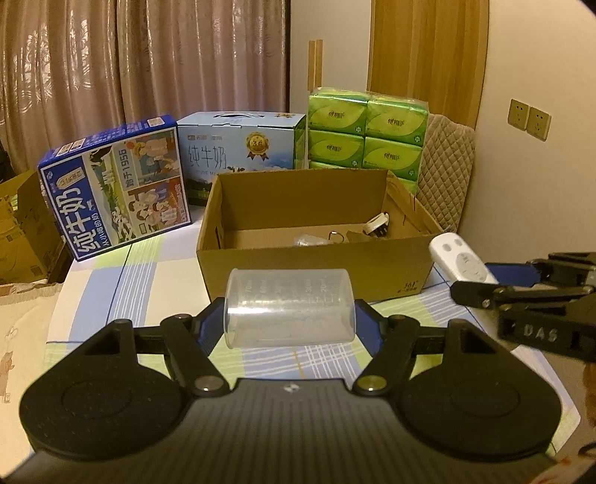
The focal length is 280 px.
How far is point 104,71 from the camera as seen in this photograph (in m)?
0.983

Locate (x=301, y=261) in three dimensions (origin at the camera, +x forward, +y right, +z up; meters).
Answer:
(0.334, 0.012, -0.031)

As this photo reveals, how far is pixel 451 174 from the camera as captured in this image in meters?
0.803

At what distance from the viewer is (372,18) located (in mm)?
532

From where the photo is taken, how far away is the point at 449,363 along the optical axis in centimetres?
6.1

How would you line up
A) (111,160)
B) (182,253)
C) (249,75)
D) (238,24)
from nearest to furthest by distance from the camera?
(111,160)
(182,253)
(238,24)
(249,75)

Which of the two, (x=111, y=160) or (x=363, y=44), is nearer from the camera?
(x=111, y=160)

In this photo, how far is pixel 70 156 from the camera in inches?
13.66

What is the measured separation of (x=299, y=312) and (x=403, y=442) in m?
0.097

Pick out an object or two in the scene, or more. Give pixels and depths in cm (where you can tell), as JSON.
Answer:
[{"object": "open cardboard box", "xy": [317, 257], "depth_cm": 33.2}, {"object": "remote", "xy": [462, 261], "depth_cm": 18.7}, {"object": "clear plastic measuring cup", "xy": [289, 307]}, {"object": "dark blue milk carton", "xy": [116, 194], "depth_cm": 43.6}, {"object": "light blue milk carton", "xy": [242, 149], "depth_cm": 51.6}]

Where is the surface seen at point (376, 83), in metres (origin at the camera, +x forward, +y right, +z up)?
(0.642, 0.230, 0.409)

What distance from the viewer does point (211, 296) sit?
0.359 metres

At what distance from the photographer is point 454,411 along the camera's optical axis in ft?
0.144

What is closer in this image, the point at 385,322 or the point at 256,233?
the point at 385,322

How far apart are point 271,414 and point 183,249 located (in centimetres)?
49.9

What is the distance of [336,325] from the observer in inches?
5.23

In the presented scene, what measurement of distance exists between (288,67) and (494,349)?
1.476 m

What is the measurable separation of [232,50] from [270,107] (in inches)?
15.25
